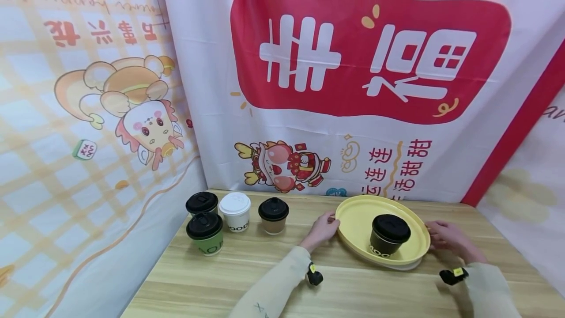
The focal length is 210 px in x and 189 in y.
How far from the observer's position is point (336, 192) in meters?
0.831

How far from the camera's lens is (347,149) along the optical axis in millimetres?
717

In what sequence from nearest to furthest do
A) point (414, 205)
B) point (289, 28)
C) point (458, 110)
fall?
point (289, 28), point (458, 110), point (414, 205)

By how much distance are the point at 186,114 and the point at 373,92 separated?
596mm

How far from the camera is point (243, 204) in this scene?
0.622m

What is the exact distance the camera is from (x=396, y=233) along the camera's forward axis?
507mm

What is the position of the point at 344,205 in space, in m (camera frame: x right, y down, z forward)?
(0.187, 0.166, 0.683)

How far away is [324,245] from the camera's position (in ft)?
2.043

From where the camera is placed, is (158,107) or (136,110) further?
(158,107)

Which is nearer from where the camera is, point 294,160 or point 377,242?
point 377,242

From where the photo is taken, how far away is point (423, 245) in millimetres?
593

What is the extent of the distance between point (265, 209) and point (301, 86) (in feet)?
1.315

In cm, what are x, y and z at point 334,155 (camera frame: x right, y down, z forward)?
(16.2, -1.4, 72.8)

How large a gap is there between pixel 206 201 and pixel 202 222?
0.084 metres

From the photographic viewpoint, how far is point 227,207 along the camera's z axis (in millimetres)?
614

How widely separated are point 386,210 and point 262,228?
403 millimetres

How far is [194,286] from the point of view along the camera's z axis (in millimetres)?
510

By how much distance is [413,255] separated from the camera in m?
0.578

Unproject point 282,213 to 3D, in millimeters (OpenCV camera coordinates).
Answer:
(-13, 174, 604)

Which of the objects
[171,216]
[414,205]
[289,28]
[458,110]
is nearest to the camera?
[289,28]

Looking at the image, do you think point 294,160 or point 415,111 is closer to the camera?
point 415,111

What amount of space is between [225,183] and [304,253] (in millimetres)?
456

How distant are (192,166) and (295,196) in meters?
0.400
